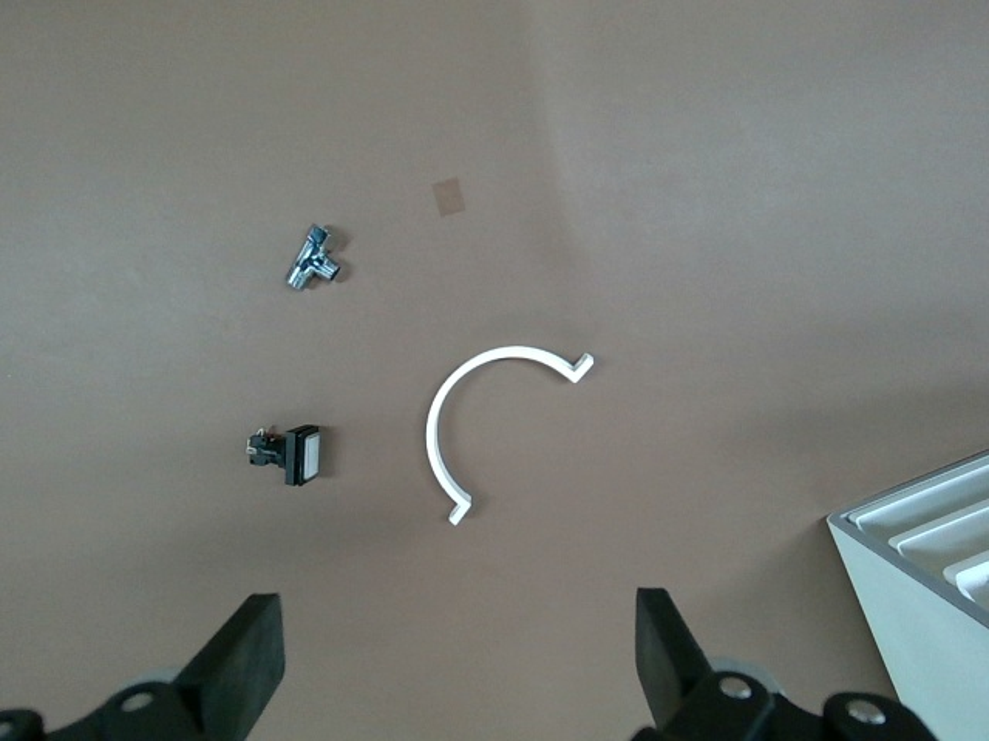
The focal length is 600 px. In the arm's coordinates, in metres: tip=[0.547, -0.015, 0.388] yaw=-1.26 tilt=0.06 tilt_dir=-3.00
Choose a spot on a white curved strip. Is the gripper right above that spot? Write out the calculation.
White curved strip: pixel (575, 371)
Going straight down, the gripper lands at: (492, 382)
Error right in the picture: about 0.075 m
Error up in the picture: about 0.012 m
Picture right, in the arm's axes = (cos(yaw), sin(yaw)) = (cos(-1.26), sin(-1.26)) = (0.306, -0.952)
Picture up, in the arm's axes = (-sin(yaw), cos(yaw)) = (0.952, 0.306)
Move = error right * picture right + error up * picture up = 0.075 * (0.306, -0.952) + 0.012 * (0.952, 0.306) = (0.034, -0.068) m
Goal = tip + move = (0.547, -0.015) + (0.034, -0.068) = (0.581, -0.083) m
Length of the move = sqrt(0.034^2 + (-0.068)^2) = 0.076 m
Lined up (within 0.02 m)? 0.076 >= 0.02, so no
